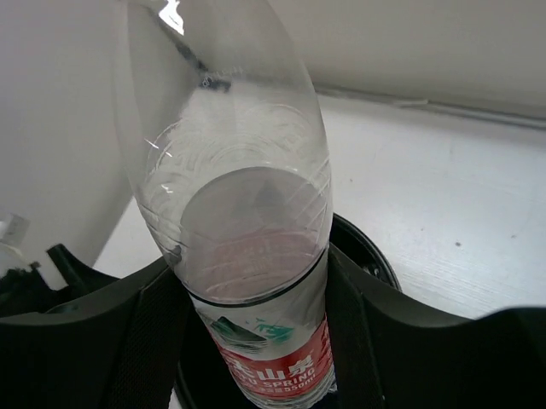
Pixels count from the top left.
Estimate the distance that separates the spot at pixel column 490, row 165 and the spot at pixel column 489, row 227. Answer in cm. 10.4 centimetres.
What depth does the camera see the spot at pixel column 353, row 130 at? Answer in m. 0.652 metres.
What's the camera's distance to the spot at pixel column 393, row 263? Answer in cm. 53.8 centimetres.
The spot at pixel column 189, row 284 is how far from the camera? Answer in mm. 109 millimetres.
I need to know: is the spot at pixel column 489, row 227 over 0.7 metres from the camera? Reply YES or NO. NO.
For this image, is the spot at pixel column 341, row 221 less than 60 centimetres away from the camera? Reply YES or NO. YES.
